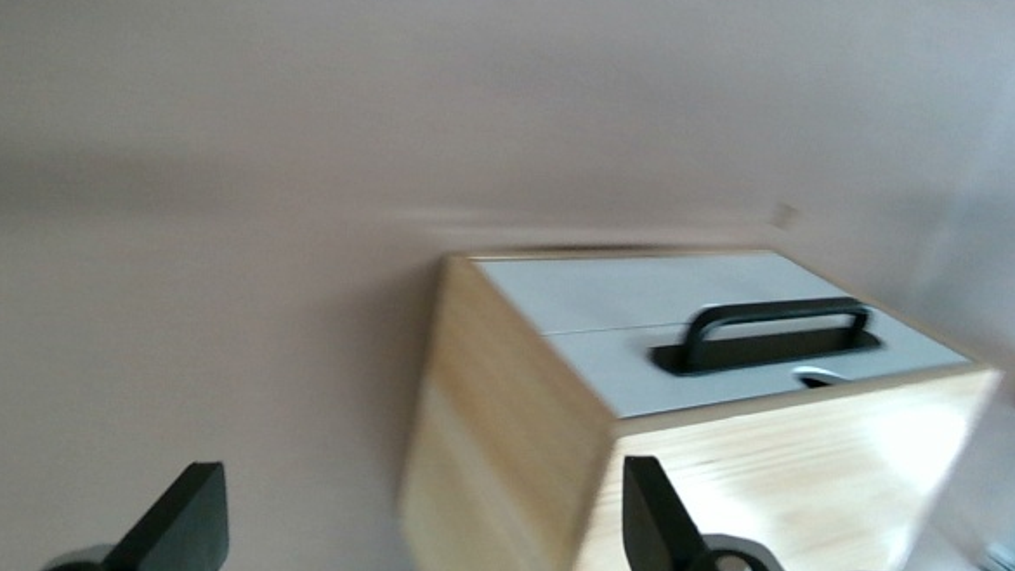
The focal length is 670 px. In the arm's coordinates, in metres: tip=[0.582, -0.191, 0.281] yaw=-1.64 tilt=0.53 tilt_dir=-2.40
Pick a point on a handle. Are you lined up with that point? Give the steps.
Handle: pixel (713, 318)
Where the gripper would land: (267, 140)
Gap right in the picture ≈ 0.216 m
Gap up in the picture ≈ -0.093 m
Picture right, in the arm's axes = (cos(yaw), sin(yaw)) = (cos(-1.64), sin(-1.64)) = (-0.069, -0.998)
Picture up, in the arm's axes = (-sin(yaw), cos(yaw)) = (0.998, -0.069)
Move = gap right × picture right + gap up × picture up = 0.216 × (-0.069, -0.998) + (-0.093) × (0.998, -0.069) = (-0.108, -0.209) m
New position = tip + move = (0.582, -0.191) + (-0.108, -0.209) = (0.474, -0.400) m
Distance to move = √((-0.108)² + (-0.209)²) = 0.235 m
Lined up (within 0.02 m)? 0.235 ≥ 0.02, so no
